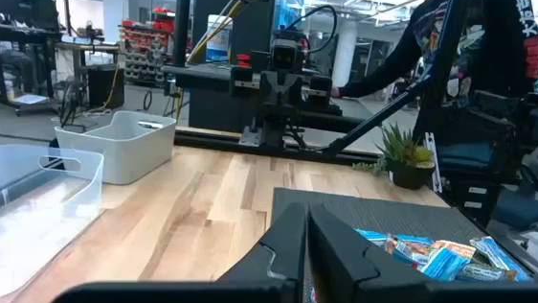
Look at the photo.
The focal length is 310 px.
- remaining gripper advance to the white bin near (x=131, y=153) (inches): 14.2
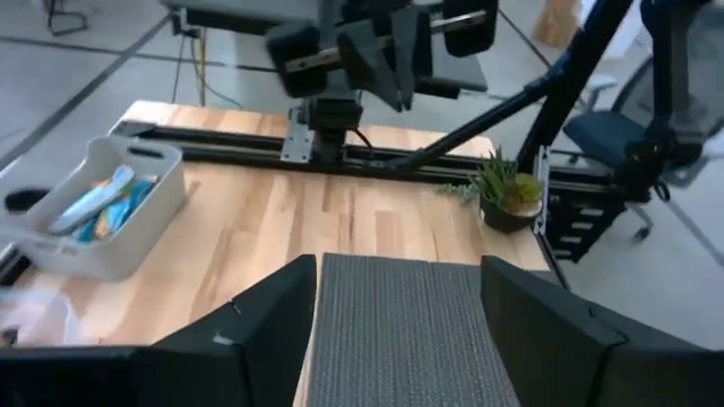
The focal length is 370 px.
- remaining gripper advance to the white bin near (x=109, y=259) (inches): 11.2
